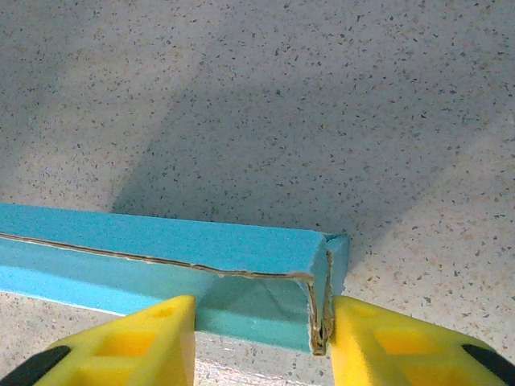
**wrist camera: gripper needs up or down to point at the thin blue paper box seen at (263, 283)?**
up

**how far away is the thin blue paper box seen at (263, 283) from the camera in this shot
Use cm.**
approx. 7.9 cm

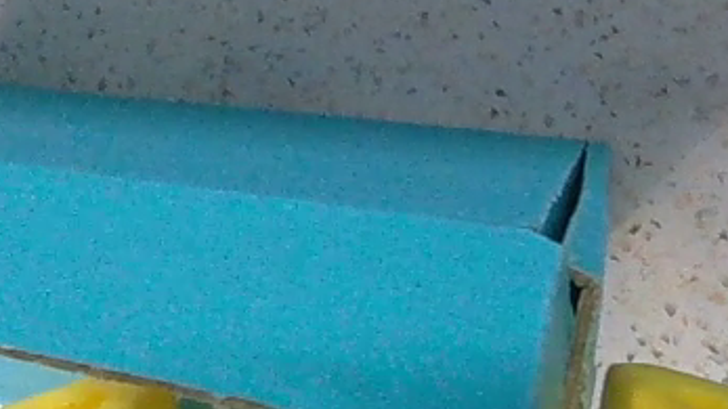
**wrist camera: gripper needs up or down to point at the thin blue paper box seen at (361, 298)?**
up

**how far away is the thin blue paper box seen at (361, 298) from the camera in this shot
Use cm.**
approx. 7.8 cm

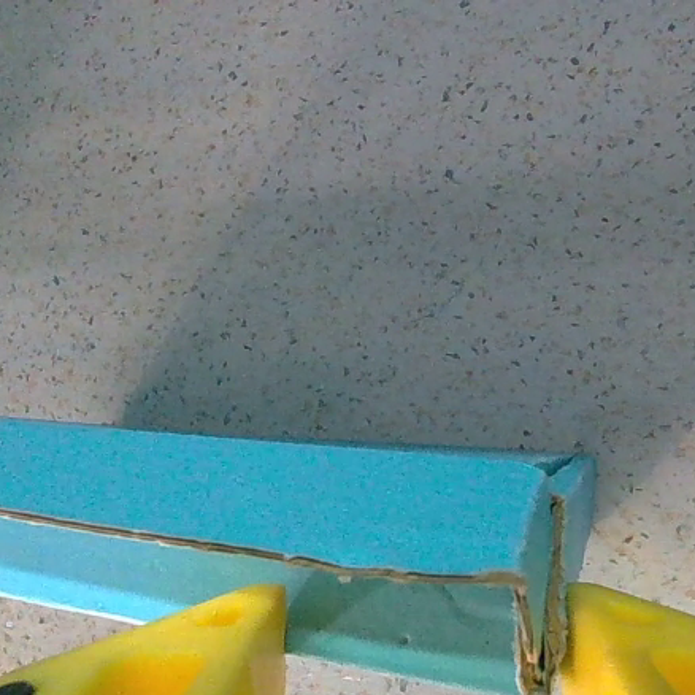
**wrist camera: gripper needs up or down to point at the thin blue paper box seen at (424, 564)?**
up

**how far away is the thin blue paper box seen at (424, 564) from the camera in this shot
Use cm.**
approx. 7.3 cm

